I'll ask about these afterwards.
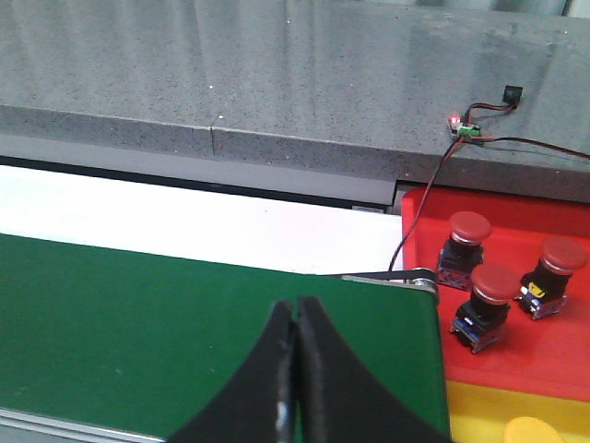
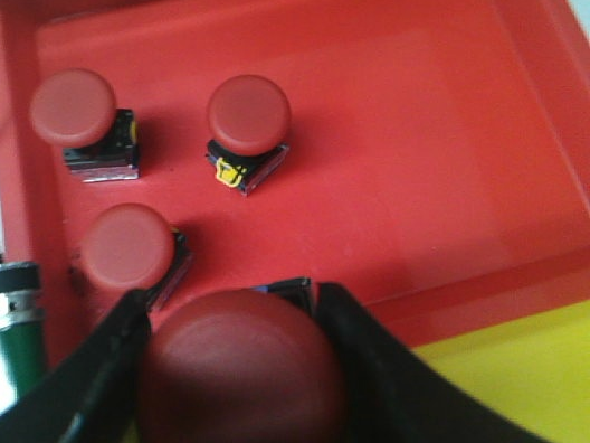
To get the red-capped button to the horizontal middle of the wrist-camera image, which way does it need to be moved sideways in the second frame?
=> Right.
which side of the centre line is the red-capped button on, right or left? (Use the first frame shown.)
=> Right.
